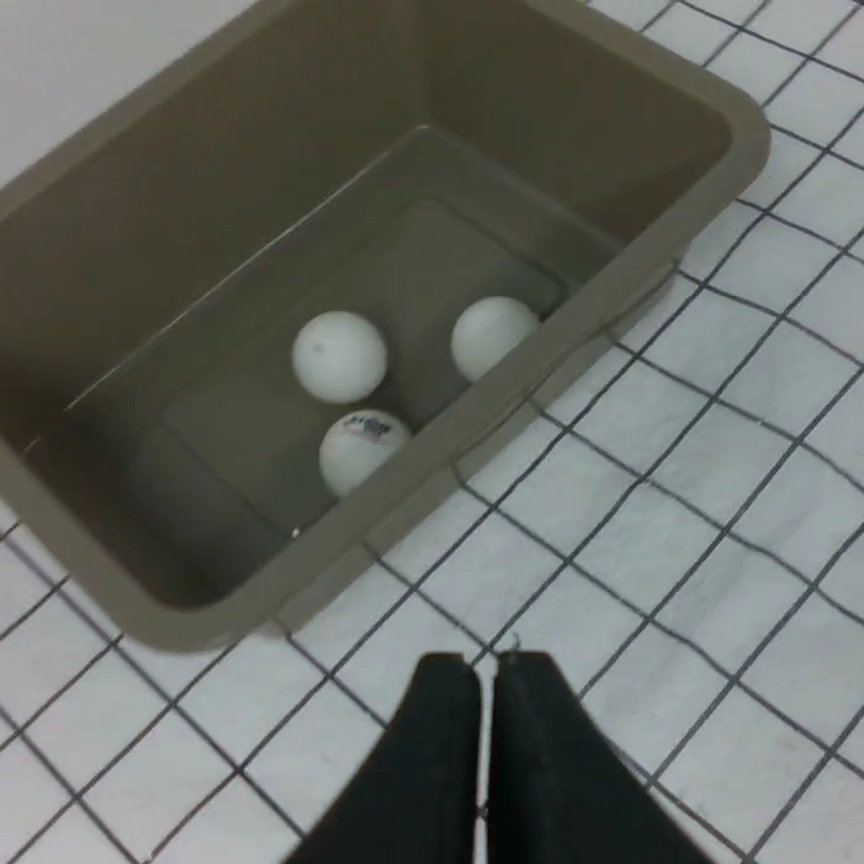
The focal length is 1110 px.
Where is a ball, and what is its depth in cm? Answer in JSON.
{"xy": [337, 353], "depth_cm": 46.8}
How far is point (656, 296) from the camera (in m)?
0.486
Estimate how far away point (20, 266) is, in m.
0.451
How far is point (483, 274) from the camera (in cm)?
51.0
